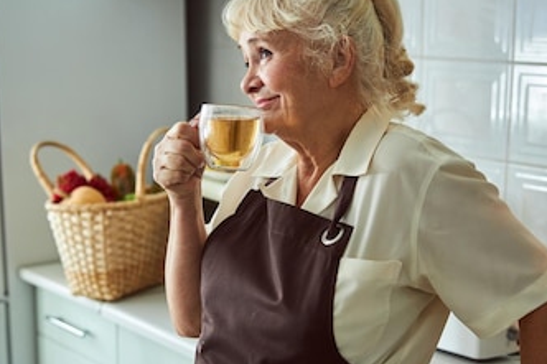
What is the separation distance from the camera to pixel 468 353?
207 centimetres

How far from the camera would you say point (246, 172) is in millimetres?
1786

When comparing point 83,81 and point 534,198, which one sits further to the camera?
point 83,81

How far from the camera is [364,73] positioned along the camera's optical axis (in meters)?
1.59

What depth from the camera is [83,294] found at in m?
2.55

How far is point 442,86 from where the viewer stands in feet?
7.89

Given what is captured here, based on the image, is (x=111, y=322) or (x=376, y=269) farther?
(x=111, y=322)

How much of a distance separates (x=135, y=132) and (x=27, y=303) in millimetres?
546

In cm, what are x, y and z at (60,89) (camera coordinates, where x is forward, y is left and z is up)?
(280, 55, 24)

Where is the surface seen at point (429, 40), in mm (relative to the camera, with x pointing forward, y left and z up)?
(2436, -343, 312)

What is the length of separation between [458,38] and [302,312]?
1005mm

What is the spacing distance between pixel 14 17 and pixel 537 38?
4.19 ft

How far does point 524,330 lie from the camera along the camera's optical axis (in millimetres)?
1536

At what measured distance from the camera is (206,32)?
10.2 ft

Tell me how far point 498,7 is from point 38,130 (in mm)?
1197

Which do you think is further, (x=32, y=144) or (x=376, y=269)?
(x=32, y=144)

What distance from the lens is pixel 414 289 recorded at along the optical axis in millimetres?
1568

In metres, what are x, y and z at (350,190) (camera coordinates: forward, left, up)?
(1.58, -0.11, -0.01)

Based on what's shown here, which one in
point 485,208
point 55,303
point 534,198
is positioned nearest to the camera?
point 485,208

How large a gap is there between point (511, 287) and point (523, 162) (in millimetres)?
785

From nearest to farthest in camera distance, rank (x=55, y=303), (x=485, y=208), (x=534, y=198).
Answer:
(x=485, y=208)
(x=534, y=198)
(x=55, y=303)

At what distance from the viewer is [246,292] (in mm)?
1624

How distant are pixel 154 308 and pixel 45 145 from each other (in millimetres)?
476
